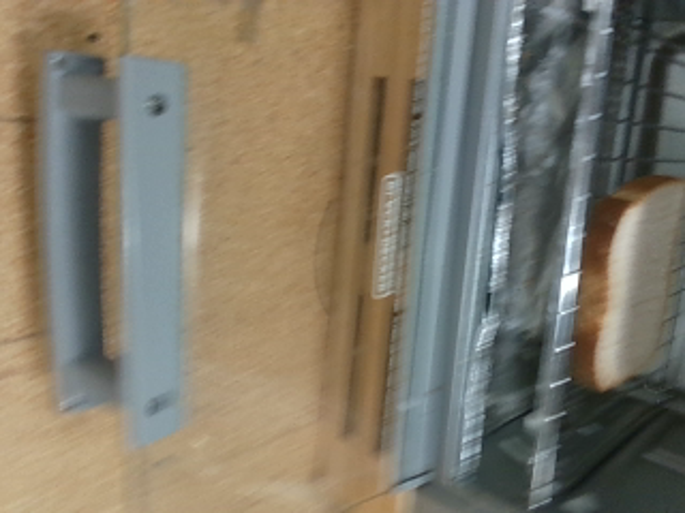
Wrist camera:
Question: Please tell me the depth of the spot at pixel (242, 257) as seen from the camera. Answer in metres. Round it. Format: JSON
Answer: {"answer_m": 0.33}

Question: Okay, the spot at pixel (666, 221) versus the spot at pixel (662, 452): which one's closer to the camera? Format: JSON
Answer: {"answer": "spot at pixel (666, 221)"}

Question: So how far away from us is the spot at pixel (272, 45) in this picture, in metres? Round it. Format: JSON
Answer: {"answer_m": 0.32}

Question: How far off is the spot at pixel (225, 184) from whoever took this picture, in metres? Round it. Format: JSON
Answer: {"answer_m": 0.31}

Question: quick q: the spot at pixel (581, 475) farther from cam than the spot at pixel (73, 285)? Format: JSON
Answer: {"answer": true}

